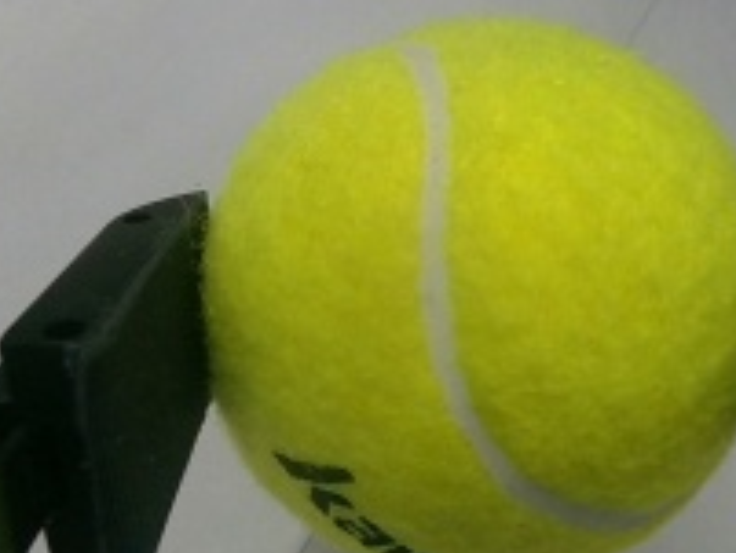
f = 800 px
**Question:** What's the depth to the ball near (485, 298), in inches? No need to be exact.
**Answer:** 3

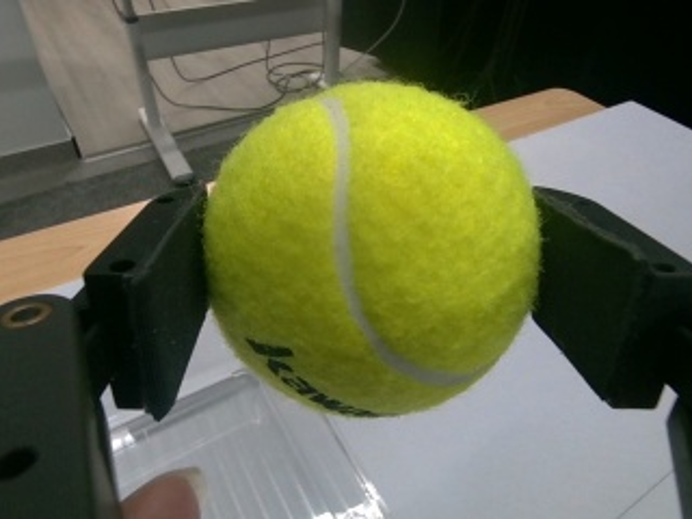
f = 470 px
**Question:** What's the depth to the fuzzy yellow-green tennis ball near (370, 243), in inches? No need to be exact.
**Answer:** 3

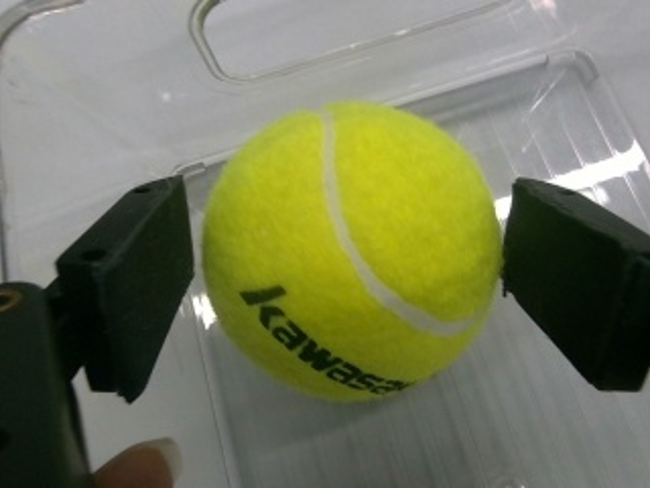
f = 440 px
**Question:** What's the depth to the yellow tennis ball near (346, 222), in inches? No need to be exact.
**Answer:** 3

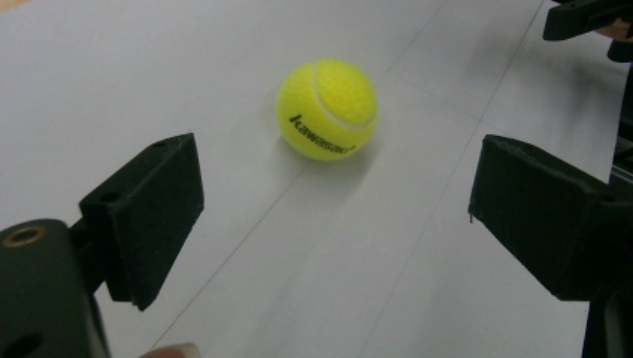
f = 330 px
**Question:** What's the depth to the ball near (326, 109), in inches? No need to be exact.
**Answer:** 7

